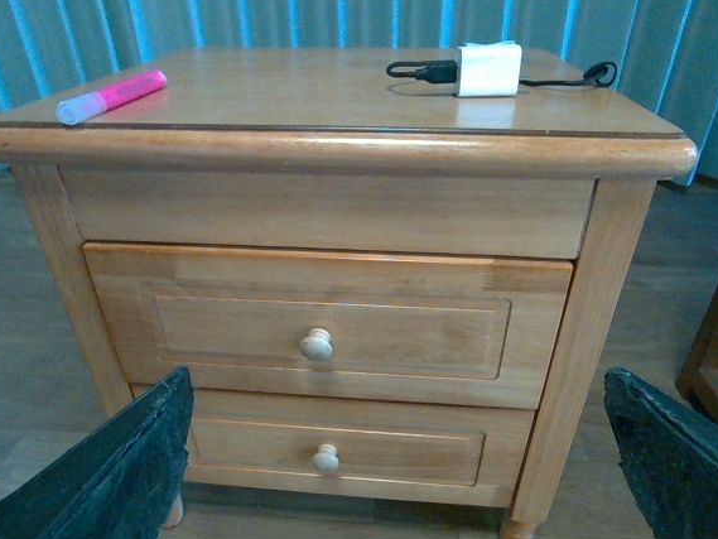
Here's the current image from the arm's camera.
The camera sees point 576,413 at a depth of 17 inches.
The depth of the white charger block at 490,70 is 15 inches.
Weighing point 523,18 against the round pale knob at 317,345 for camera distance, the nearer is the round pale knob at 317,345.
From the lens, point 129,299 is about 16 inches away.
